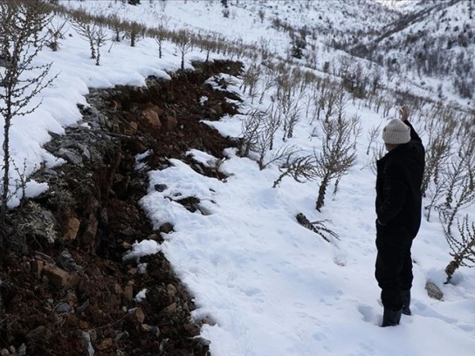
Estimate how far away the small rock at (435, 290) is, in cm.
417.6
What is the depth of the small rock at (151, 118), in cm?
555.1
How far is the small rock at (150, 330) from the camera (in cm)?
255.1
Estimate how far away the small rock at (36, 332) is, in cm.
190.2
